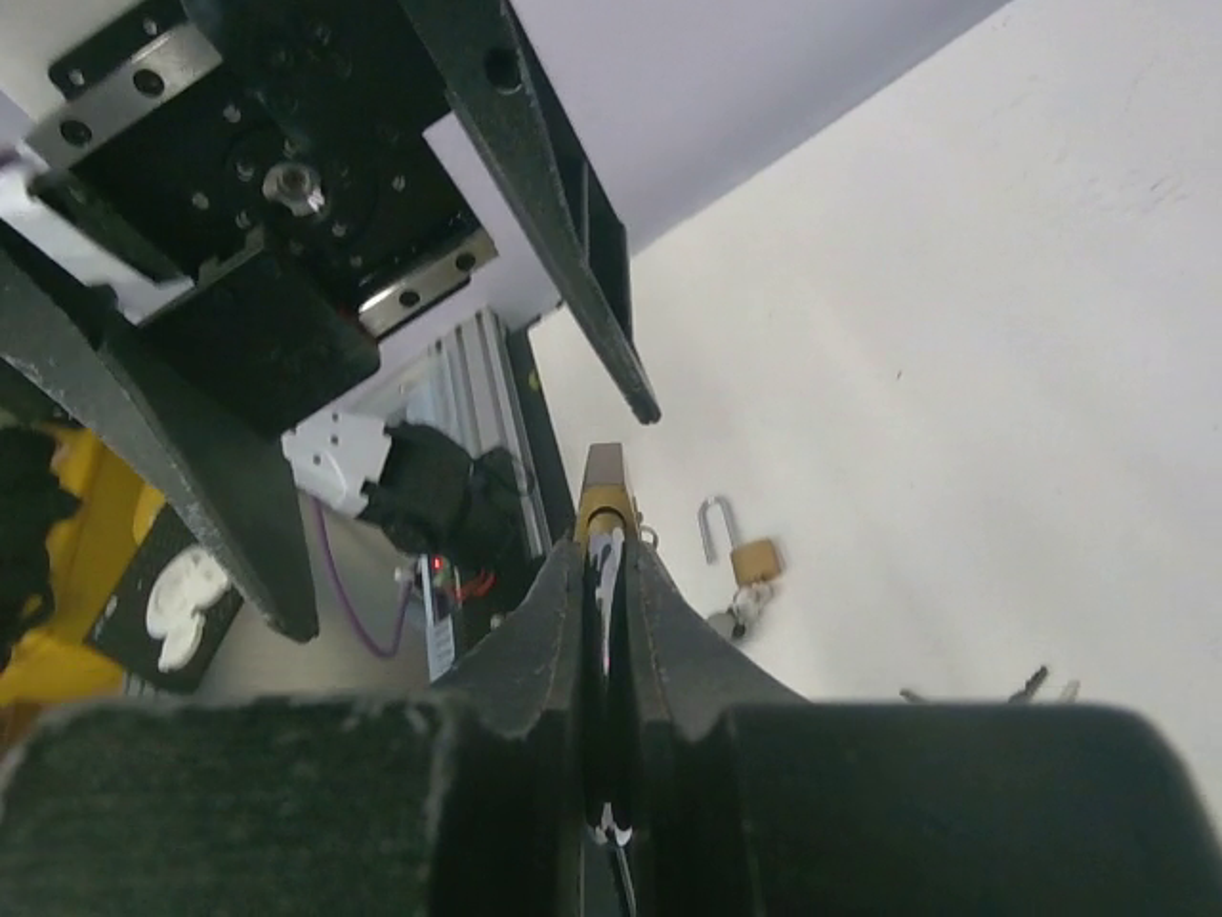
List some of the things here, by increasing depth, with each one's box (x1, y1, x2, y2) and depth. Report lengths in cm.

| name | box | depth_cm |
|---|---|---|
| brass padlock | [699, 497, 783, 586] | 49.9 |
| yellow plastic container | [0, 430, 160, 705] | 211.8 |

